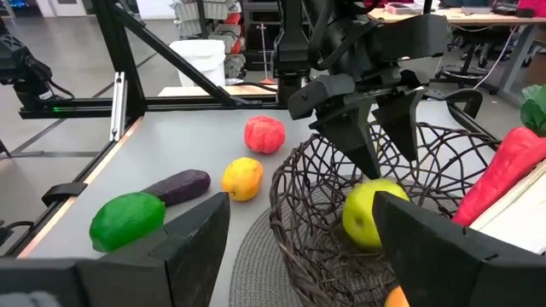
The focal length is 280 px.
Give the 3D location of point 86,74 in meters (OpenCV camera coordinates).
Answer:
(-2.120, -0.902, 3.088)

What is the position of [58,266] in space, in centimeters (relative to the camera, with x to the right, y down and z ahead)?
(-2.8, 1.4, 3.5)

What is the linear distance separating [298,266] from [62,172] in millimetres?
2096

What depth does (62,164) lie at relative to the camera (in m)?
1.835

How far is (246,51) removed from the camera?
3341 millimetres

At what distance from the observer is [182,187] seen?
1.278 feet

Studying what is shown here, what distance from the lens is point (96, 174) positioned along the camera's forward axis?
46.0 cm

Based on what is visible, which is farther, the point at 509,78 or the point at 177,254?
the point at 509,78

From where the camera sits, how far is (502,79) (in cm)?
261.7

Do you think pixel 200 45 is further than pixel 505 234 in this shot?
Yes

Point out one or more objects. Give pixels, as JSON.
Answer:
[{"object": "yellow-green fruit", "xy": [368, 215]}]

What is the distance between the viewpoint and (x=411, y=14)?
86.79 inches

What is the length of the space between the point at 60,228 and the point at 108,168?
0.129m

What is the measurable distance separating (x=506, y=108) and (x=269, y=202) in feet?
9.506

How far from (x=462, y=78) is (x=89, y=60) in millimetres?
4327

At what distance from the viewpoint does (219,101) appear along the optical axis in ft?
2.080

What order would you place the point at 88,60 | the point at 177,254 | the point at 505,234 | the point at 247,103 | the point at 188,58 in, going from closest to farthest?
1. the point at 177,254
2. the point at 505,234
3. the point at 247,103
4. the point at 188,58
5. the point at 88,60

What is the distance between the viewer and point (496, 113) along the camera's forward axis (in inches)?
91.66
